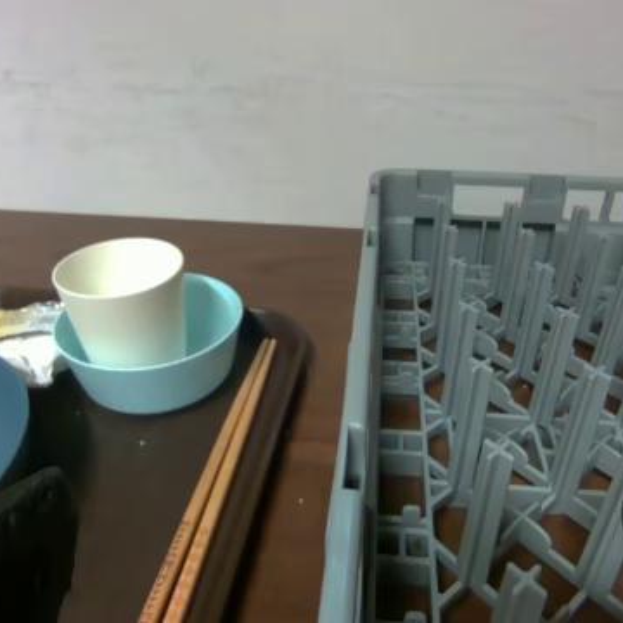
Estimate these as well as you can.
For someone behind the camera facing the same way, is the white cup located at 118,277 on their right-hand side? No.
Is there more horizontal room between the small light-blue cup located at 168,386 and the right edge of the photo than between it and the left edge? Yes.
